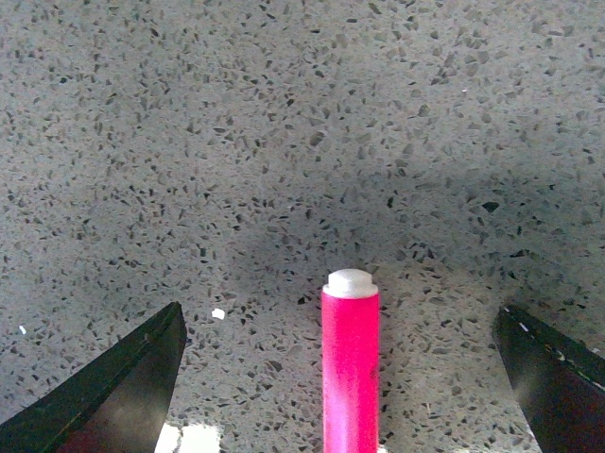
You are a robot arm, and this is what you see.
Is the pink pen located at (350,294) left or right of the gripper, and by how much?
right: 0.4 cm
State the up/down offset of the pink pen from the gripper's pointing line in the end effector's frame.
up: 0.9 cm
